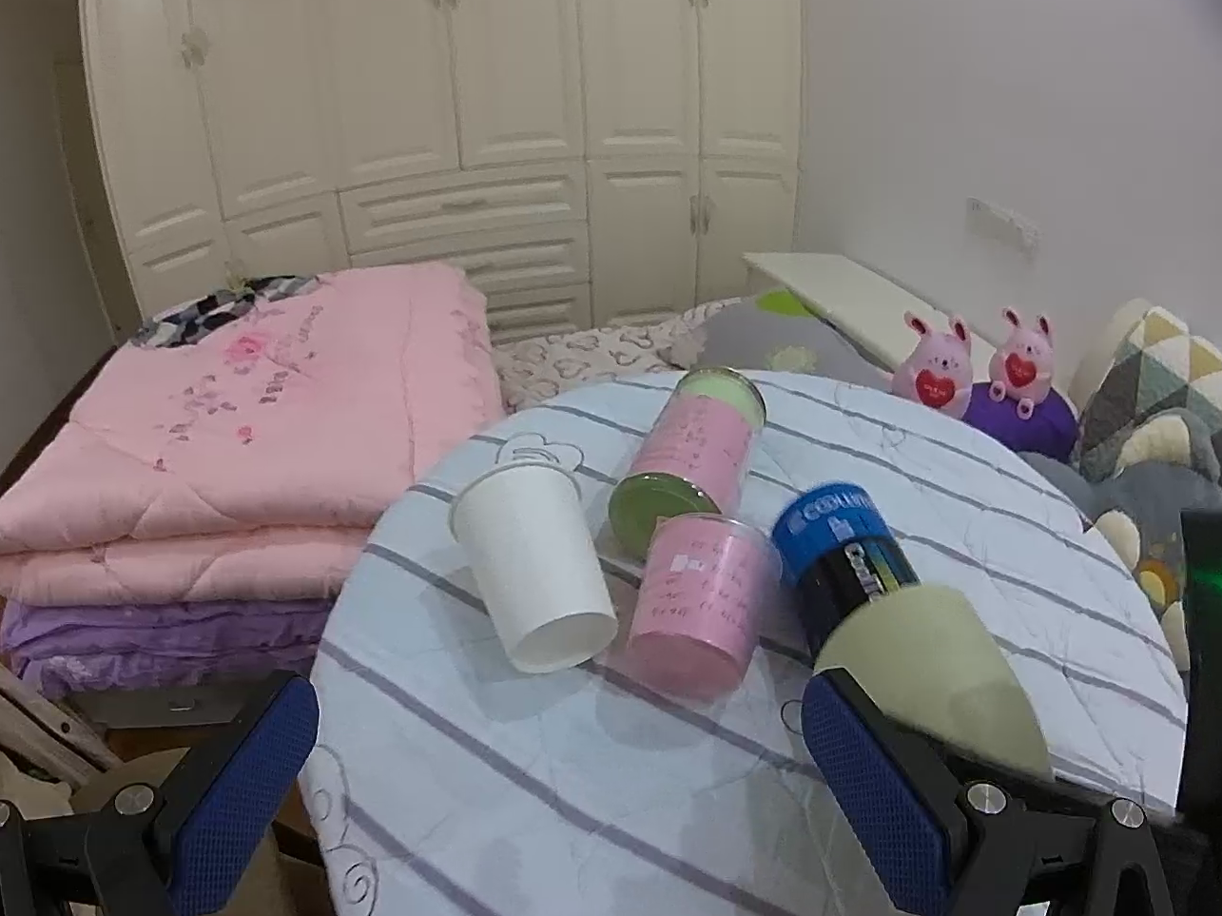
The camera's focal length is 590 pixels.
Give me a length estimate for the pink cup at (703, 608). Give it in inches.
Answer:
3 in
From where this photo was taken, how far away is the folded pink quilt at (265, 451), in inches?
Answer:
29 in
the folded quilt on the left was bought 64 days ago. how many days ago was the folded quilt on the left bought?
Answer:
it was bought 64 days ago.
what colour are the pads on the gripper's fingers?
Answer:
the pads on the gripper's fingers are dark blue.
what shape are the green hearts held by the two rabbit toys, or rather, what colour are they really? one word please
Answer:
red
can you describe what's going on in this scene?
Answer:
a gripper is reaching over a round table with a striped cloth in a bedroom, with several cups and cylindrical containers on it. behind the table there's bedding and a big wall of wardrobes. some plush and toy animals sit off to the right.
